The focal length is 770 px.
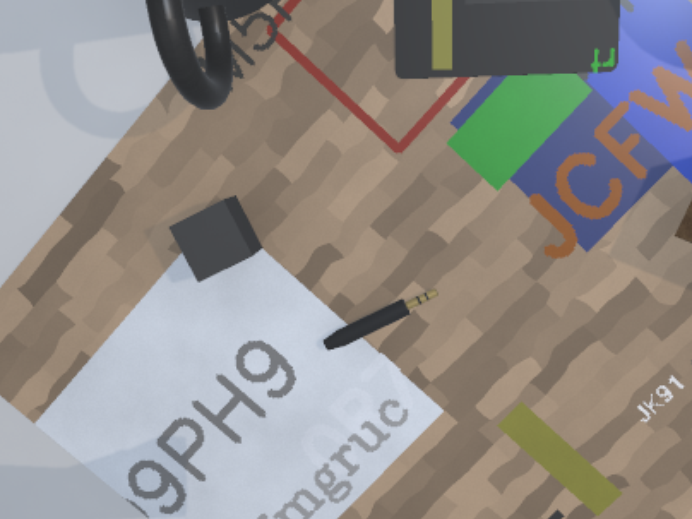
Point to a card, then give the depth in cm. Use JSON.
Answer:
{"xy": [507, 0], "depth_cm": 29.9}

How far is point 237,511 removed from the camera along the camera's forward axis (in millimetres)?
338

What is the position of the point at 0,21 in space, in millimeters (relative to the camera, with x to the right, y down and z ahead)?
(-138, -95, 314)

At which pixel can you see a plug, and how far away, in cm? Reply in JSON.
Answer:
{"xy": [375, 321], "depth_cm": 31.4}

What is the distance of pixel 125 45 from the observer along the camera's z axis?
0.313 meters

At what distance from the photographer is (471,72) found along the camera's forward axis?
30.4cm

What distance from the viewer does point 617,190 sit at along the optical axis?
12.13 inches

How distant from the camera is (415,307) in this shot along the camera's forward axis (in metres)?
0.320

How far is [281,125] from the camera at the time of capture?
12.29 inches

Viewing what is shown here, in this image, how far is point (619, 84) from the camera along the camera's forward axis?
11.90 inches

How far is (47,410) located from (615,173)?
0.261 metres

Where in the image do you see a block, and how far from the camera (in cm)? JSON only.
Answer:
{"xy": [216, 238], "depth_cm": 29.6}

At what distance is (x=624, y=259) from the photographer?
1.024 ft

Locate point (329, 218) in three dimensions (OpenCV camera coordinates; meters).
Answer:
(-0.007, -0.017, 0.316)
